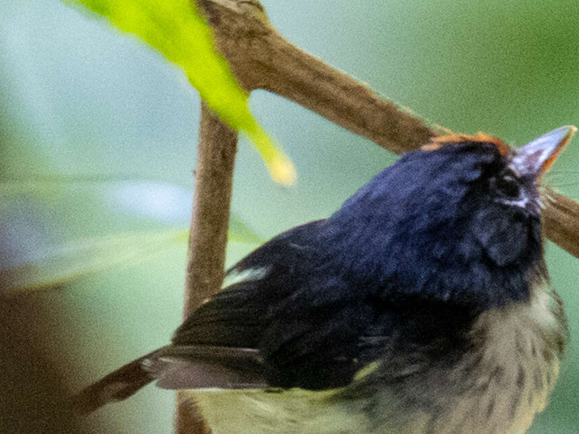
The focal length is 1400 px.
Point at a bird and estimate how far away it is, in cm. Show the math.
Position in the image: (381, 327)
Edges: (79, 411), (573, 130)
Size in the image = √((573 - 79)² + (411 - 130)²) = 568 px
Actual size ≈ 9.3 cm
Distance from the camera = focal length × actual size / size in the image = 1400 × 9.3 / 568 = 22.9 cm
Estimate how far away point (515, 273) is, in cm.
23.2
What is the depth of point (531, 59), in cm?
24.5
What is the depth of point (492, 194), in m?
0.228
